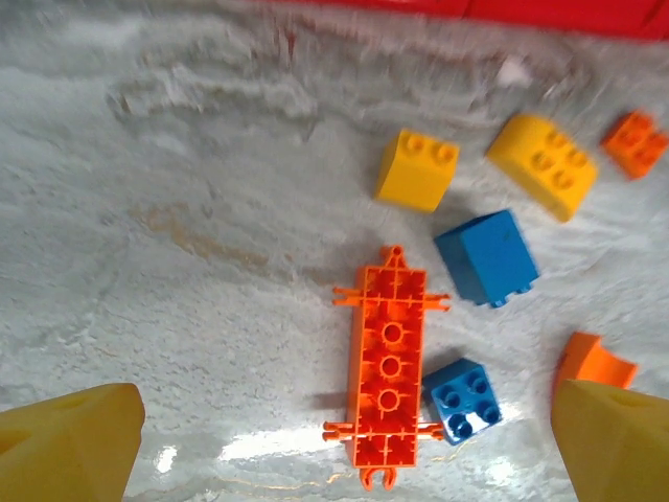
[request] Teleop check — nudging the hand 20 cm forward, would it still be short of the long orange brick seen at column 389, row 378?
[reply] Nope.
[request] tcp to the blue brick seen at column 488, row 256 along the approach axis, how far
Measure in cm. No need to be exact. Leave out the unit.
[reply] 11
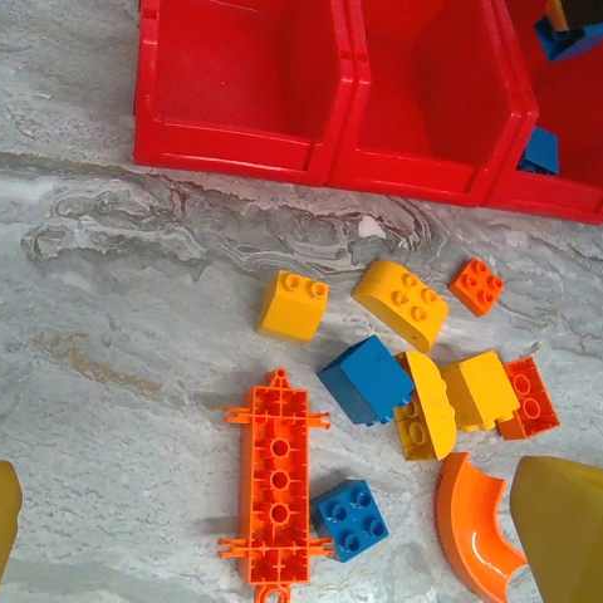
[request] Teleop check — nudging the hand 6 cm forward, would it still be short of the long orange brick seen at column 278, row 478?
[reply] Yep.
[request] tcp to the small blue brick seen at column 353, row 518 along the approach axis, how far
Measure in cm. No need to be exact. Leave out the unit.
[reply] 12
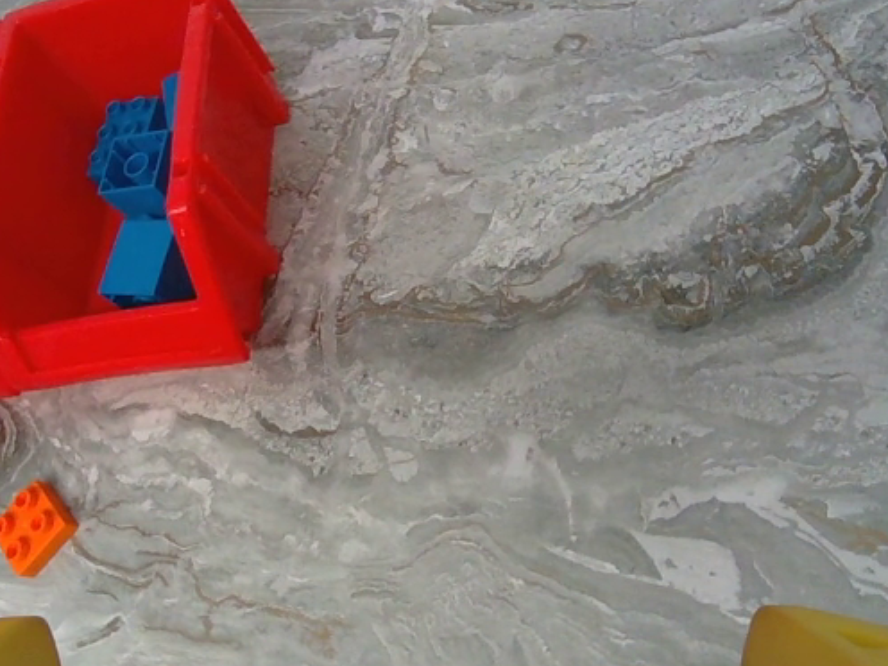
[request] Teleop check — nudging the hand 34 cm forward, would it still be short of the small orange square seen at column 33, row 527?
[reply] Nope.
